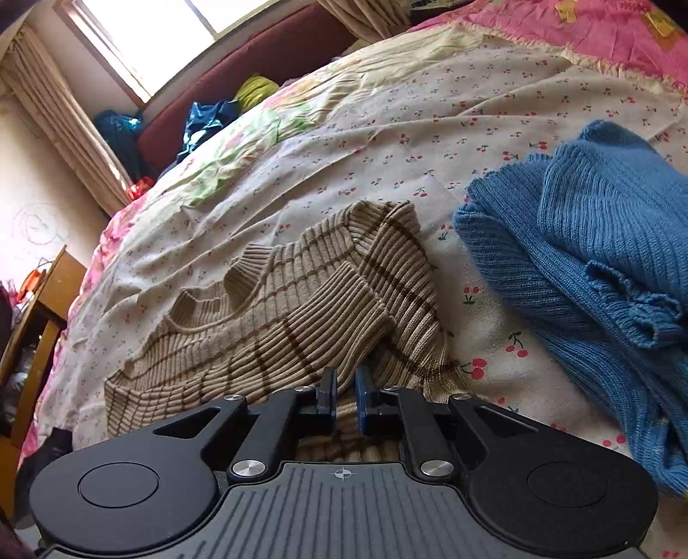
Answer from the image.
From the lens, the surface at (581, 399) is about 11.8 centimetres away.
Of the surface at (384, 155) and the surface at (544, 359), the one sitting further away is the surface at (384, 155).
Relative to the camera, the surface at (258, 53) sits at a depth of 145.3 centimetres.
The distance separating the surface at (544, 359) and the surface at (581, 399) is roughly 3.0 centimetres.
The surface at (384, 155) lies at a distance from the surface at (258, 53) of about 179.9 centimetres.
